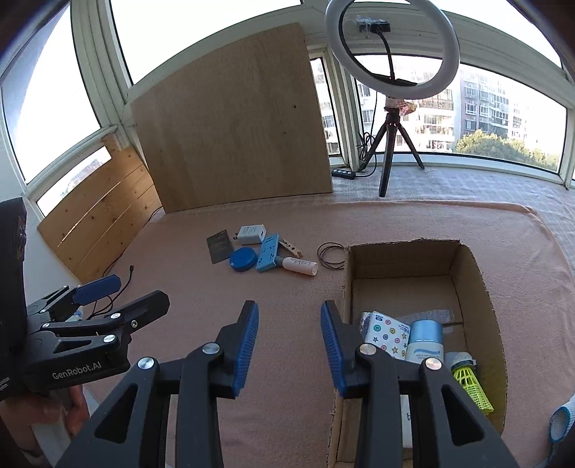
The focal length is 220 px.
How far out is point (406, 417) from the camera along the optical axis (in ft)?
0.454

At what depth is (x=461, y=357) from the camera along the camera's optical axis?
0.529ft

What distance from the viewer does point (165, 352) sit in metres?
0.292

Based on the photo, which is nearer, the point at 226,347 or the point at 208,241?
the point at 226,347

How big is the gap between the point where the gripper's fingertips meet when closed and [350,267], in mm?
163

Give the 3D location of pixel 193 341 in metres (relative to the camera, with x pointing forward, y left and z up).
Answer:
(0.299, 0.146, -0.142)

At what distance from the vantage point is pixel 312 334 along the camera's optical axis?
0.269 meters

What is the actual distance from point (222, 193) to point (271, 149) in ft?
0.619

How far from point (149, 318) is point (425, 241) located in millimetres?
297

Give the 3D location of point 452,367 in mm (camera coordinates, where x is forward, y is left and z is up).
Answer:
(159, -171, -123)

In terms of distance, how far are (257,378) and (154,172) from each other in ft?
2.166

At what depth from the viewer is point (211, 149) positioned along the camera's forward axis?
502 mm

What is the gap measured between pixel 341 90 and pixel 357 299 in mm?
444

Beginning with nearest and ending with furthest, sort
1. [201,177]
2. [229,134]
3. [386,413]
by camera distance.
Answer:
[386,413]
[229,134]
[201,177]

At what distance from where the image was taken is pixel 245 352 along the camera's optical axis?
0.269 feet

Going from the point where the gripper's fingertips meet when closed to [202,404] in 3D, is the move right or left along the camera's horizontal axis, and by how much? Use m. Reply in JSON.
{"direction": "left", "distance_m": 0.026}

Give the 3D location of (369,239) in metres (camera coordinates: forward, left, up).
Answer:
(0.358, -0.138, 0.017)

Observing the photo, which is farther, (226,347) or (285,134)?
(285,134)

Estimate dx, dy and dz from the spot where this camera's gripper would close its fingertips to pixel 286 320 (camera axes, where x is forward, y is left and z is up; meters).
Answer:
(0.163, 0.003, -0.061)

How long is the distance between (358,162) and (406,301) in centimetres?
40.5

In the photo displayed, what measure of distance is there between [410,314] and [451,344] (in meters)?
0.071

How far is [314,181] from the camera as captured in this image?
1.600 feet

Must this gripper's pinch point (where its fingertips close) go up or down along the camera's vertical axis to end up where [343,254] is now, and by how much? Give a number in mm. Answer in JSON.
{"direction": "up", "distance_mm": 28}

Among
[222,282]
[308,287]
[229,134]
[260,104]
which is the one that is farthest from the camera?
[229,134]

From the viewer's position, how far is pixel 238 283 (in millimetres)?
363

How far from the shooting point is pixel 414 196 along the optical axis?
41.4 centimetres
